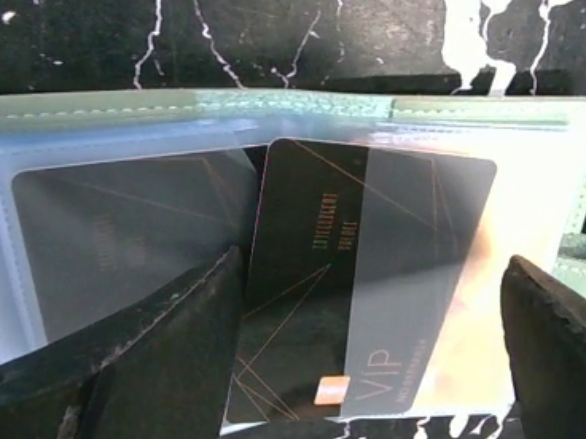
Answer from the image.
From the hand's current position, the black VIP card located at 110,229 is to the left.
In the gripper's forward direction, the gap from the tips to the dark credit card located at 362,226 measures 0.006 metres.
